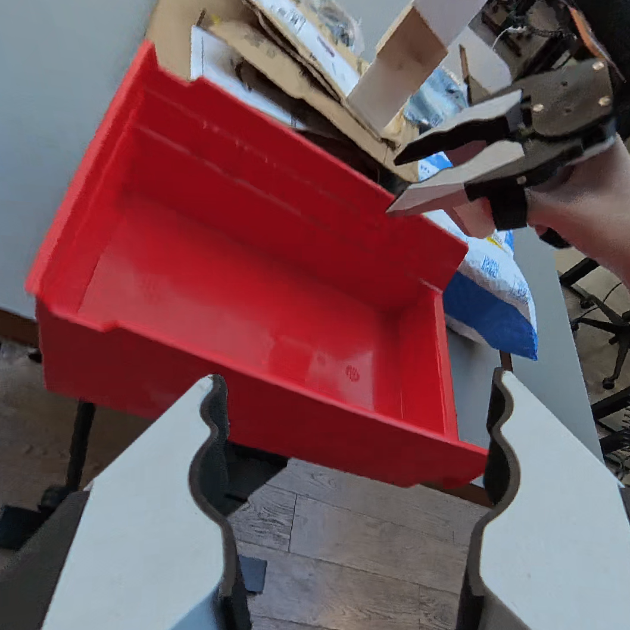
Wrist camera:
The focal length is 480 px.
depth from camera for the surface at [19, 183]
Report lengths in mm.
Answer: around 367 mm
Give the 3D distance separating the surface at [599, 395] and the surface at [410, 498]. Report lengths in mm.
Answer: around 1680 mm
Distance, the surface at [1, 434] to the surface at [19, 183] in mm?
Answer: around 888 mm
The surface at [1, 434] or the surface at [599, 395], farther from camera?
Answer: the surface at [599, 395]
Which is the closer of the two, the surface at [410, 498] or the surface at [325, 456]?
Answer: the surface at [325, 456]
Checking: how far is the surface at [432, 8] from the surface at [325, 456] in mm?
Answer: around 411 mm
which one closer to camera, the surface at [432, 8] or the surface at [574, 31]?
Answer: the surface at [432, 8]
